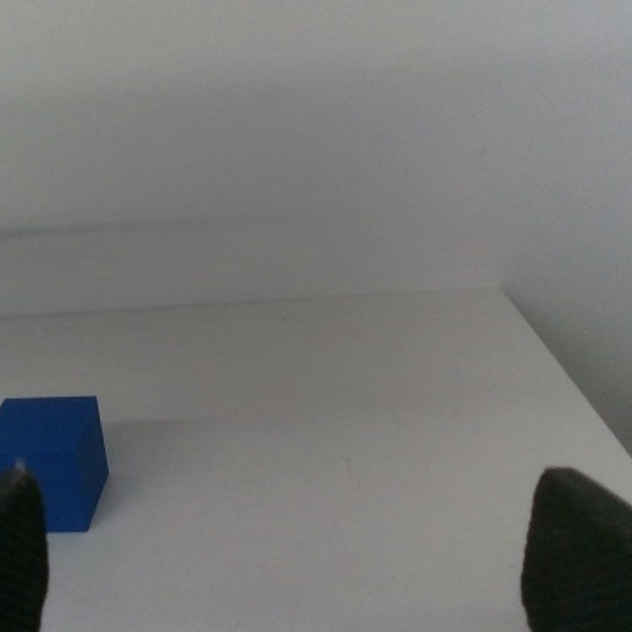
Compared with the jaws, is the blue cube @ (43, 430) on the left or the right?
Should be left.
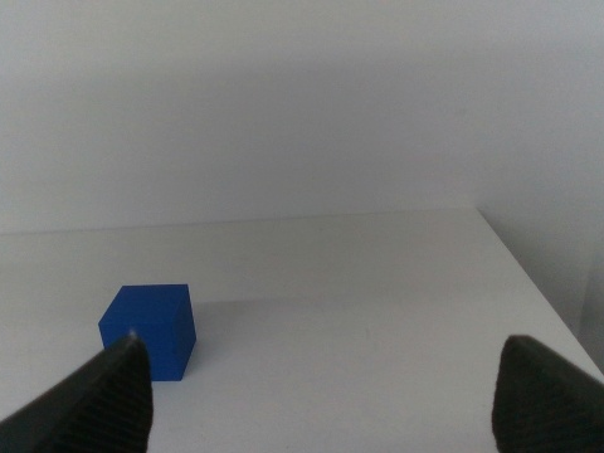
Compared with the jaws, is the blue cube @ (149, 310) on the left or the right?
Should be left.
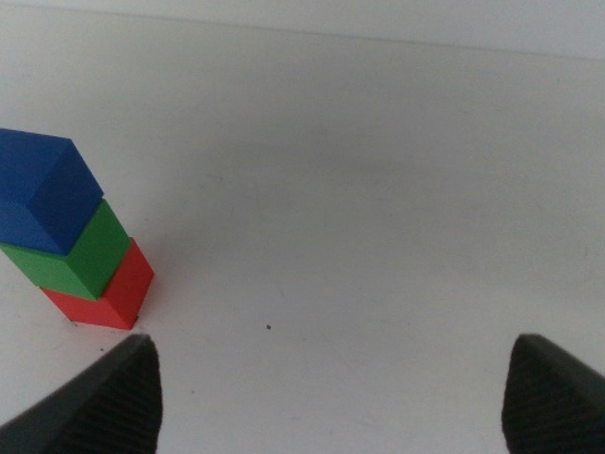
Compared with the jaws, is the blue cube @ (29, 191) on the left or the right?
Should be left.
